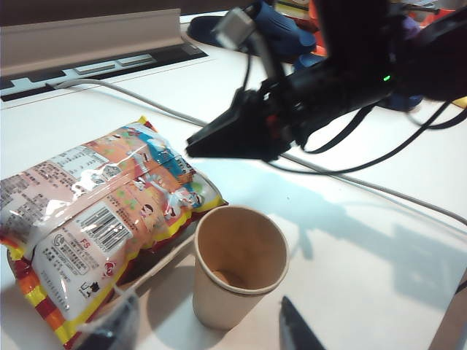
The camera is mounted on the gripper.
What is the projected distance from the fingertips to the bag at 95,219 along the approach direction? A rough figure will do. 5 in more.
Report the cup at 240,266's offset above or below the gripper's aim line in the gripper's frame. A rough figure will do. Go 6 in down.
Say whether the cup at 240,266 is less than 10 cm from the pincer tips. no
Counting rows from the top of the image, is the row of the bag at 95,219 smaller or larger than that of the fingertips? The row number is smaller for the bag at 95,219.
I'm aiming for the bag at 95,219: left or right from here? Should be left.
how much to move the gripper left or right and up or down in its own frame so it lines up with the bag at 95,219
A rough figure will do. The gripper should go 4 in left and 3 in down.
